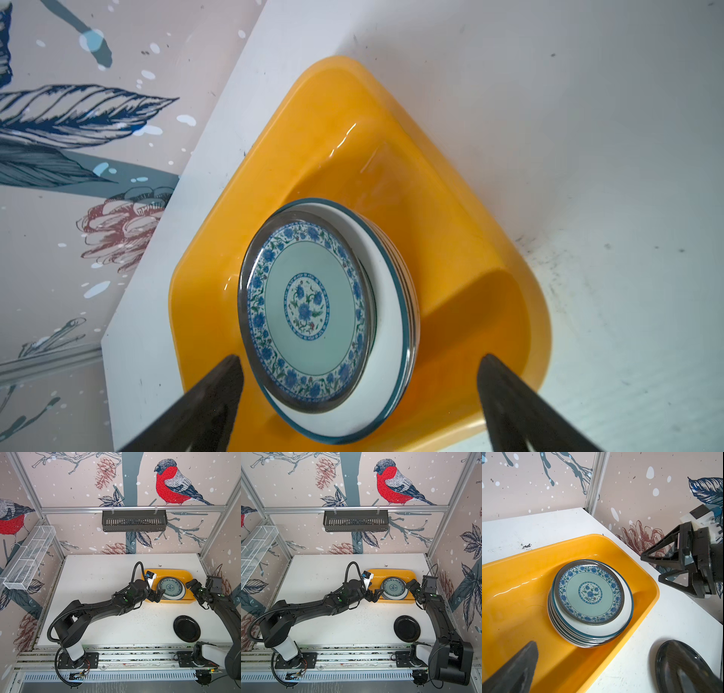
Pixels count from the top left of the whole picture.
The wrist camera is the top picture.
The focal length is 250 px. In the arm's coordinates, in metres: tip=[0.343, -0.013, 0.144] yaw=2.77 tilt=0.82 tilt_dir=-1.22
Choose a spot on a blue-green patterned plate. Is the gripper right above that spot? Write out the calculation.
Blue-green patterned plate: pixel (308, 308)
Where the gripper would land: (455, 309)
Gap right in the image ~ -0.112 m
Gap up in the image ~ -0.005 m
Image right, in the arm's axes = (cos(yaw), sin(yaw)) = (cos(2.77), sin(2.77)) = (-0.932, 0.363)
Image up, in the arm's axes = (-sin(yaw), cos(yaw)) = (-0.363, -0.932)
Move = gap right * image right + gap up * image up = -0.112 * (-0.932, 0.363) + (-0.005) * (-0.363, -0.932) = (0.106, -0.036) m
Goal = tip + move = (0.343, -0.013) + (0.106, -0.036) = (0.449, -0.049) m
Distance to move = sqrt(0.106**2 + (-0.036)**2) = 0.112 m
Lined up (within 0.02 m)? 0.112 >= 0.02, so no
